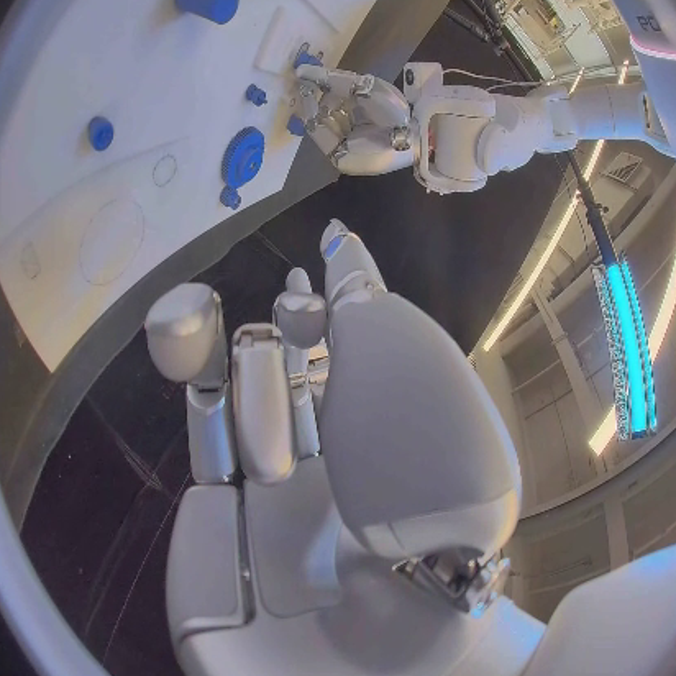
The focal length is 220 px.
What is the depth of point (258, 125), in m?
0.204
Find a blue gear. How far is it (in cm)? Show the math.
Position in the image: (243, 156)
Edge pixels: (229, 185), (257, 129)
Apparent size = sqrt((257 - 229)^2 + (185 - 129)^2) = 63 px
Actual size ≈ 5.9 cm
Distance from the camera = focal length * actual size / apparent size = 220 * 5.9 / 63 = 20.6 cm
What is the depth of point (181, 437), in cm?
51.3
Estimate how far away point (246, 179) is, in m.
0.223
